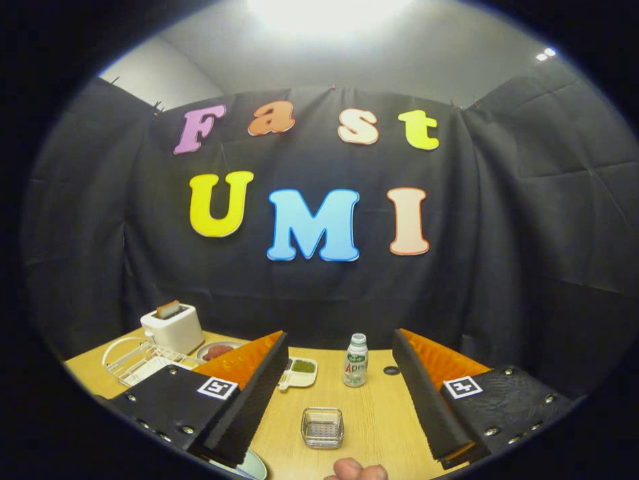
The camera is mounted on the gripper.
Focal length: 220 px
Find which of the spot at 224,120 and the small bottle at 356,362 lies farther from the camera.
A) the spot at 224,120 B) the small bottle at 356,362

A)

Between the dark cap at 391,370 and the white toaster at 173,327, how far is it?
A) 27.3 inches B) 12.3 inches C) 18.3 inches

A)

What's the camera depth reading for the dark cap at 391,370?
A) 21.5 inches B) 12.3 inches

A)

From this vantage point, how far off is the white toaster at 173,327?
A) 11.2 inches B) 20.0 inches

B)

